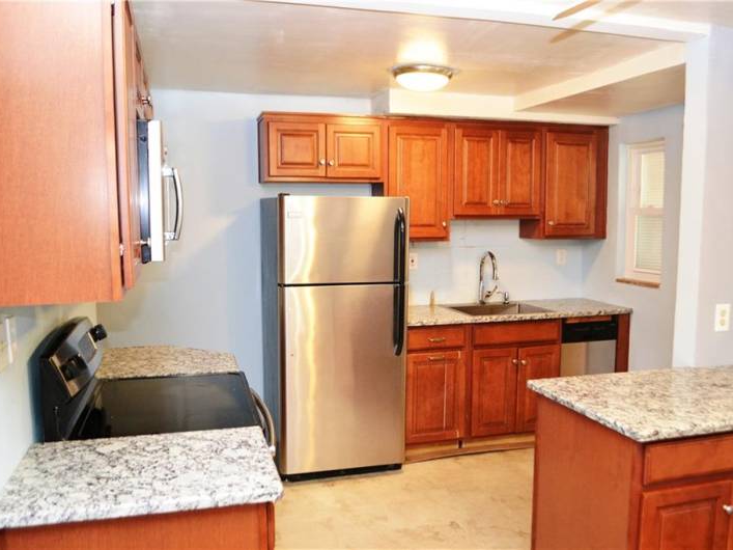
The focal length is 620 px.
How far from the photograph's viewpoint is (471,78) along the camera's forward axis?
3344mm

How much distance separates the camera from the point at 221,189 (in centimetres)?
380

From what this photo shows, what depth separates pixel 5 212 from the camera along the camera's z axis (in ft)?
4.16

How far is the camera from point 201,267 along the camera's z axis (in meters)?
3.81

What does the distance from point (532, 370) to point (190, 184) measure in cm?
242

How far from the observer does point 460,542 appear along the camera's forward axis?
2866mm

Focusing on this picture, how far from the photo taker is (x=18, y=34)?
4.09 feet

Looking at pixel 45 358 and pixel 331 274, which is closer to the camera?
pixel 45 358

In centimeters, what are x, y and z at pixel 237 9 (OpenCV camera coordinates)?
(-46, -94, 220)

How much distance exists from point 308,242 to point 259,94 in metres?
1.09

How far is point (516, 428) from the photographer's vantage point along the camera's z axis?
3.98 metres

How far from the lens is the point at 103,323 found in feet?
11.9

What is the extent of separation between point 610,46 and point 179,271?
263 cm

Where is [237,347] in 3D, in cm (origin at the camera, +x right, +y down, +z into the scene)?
(-82, 46, 391)

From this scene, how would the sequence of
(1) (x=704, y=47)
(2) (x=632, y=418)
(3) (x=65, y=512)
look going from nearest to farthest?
(3) (x=65, y=512), (2) (x=632, y=418), (1) (x=704, y=47)

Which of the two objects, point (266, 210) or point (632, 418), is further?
point (266, 210)

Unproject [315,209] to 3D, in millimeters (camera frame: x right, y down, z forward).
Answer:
(-275, -356, 3338)

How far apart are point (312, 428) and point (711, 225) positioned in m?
2.21

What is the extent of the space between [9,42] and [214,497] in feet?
3.43

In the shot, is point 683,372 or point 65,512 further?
point 683,372

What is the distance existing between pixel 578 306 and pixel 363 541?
221 cm

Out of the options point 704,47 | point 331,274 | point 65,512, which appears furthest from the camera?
point 331,274

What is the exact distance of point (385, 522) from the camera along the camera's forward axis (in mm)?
3050
